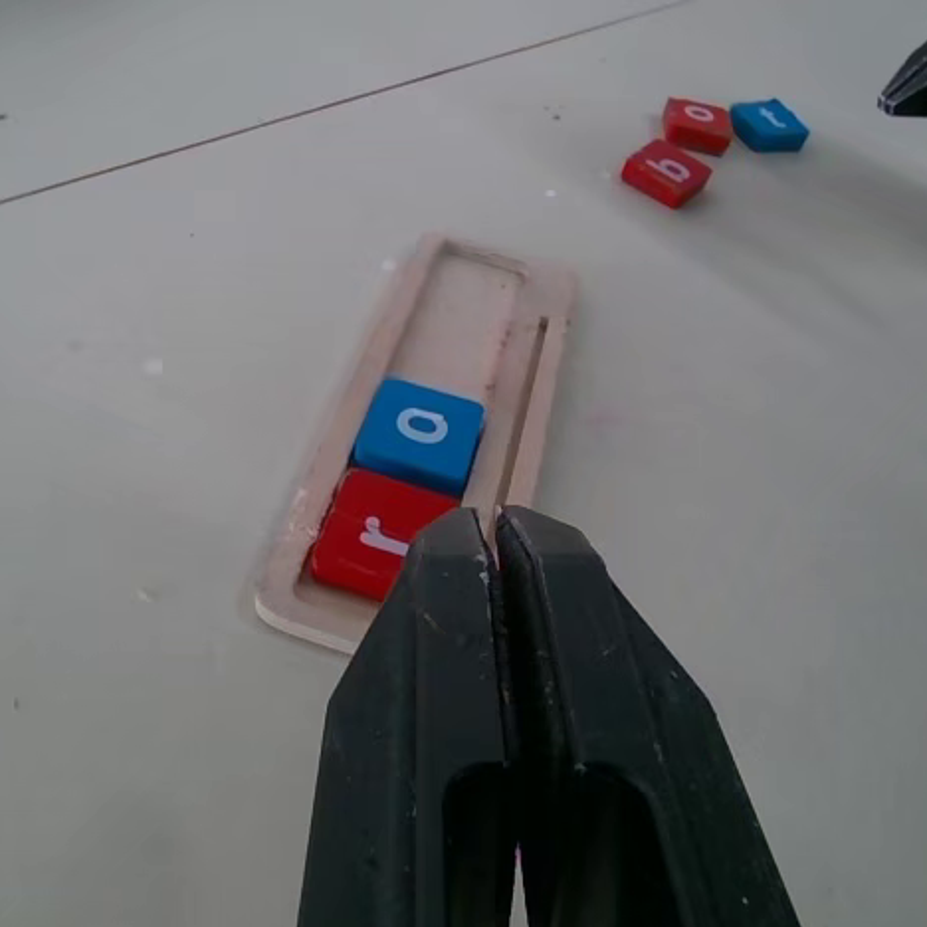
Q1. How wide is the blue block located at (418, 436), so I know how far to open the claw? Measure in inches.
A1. 1.2 inches

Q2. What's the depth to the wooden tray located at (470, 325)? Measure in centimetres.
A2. Somewhere near 26.8 centimetres.

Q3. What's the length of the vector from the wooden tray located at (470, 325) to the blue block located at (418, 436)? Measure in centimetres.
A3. ~6.9 centimetres

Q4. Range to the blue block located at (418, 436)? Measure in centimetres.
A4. Maybe 21.5 centimetres.

